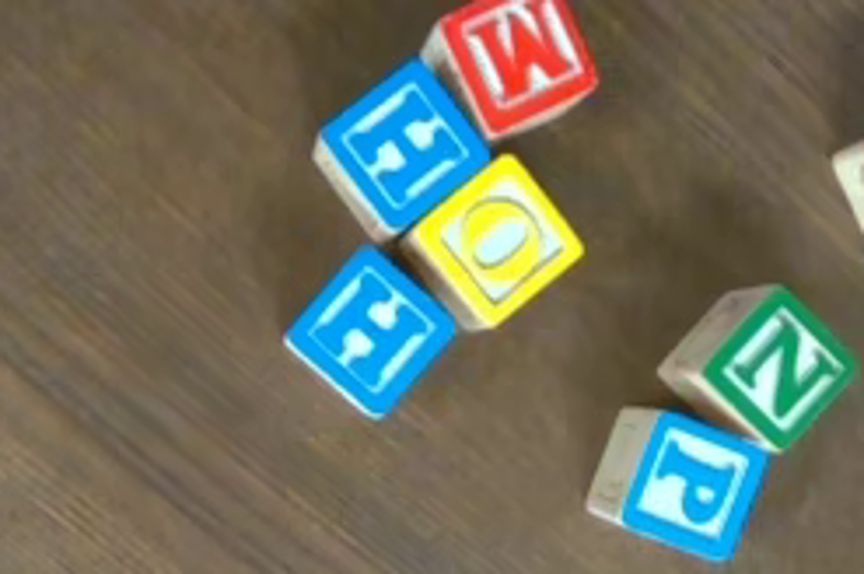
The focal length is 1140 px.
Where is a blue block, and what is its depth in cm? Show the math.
Pixel: (379, 330)
Edge pixels: (328, 382), (414, 285)
Size in the image = sqrt((414 - 328)^2 + (382 - 285)^2) = 130 px
Physical size: about 3.1 cm
Depth = focal length * physical size / size in the image = 1140 * 3.1 / 130 = 27.2 cm
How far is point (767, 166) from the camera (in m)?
0.306
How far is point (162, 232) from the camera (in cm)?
29.6
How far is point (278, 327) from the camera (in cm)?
30.0
